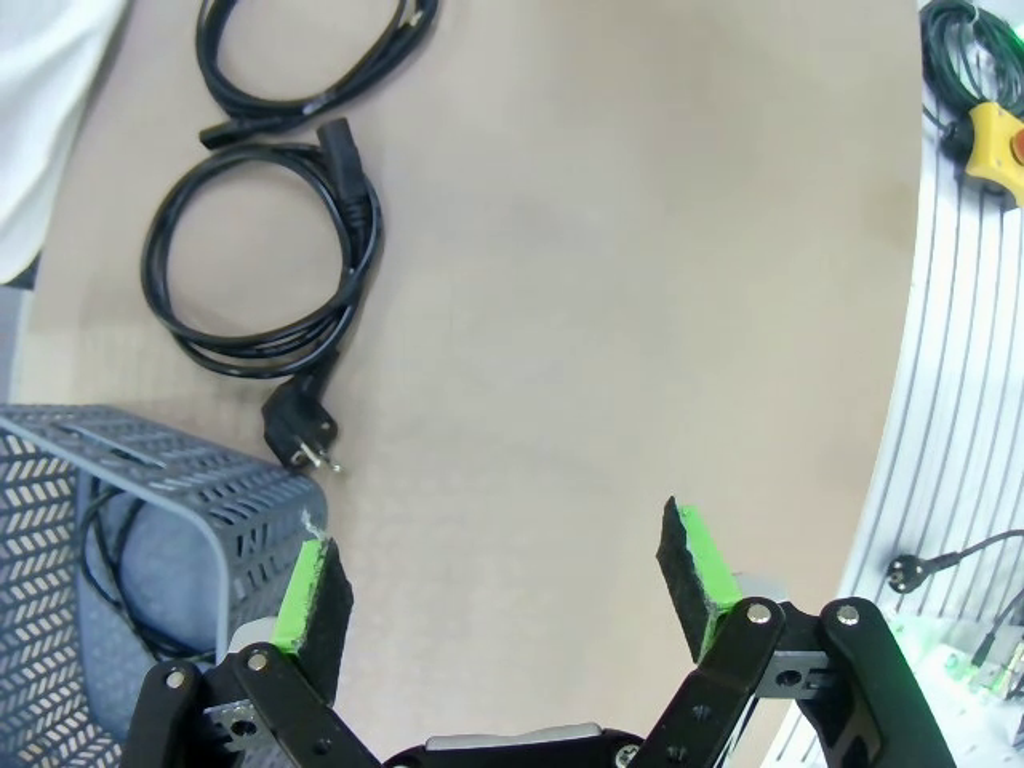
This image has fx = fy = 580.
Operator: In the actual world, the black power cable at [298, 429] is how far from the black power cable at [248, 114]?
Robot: approx. 7.8 in
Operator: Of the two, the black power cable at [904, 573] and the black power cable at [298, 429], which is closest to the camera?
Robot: the black power cable at [298, 429]
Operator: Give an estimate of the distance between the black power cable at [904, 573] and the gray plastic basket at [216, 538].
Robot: approx. 19.6 in
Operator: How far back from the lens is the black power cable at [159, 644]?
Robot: approx. 12.8 in
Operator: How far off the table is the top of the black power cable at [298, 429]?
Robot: approx. 1.4 in
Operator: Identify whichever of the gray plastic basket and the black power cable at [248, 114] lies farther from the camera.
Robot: the black power cable
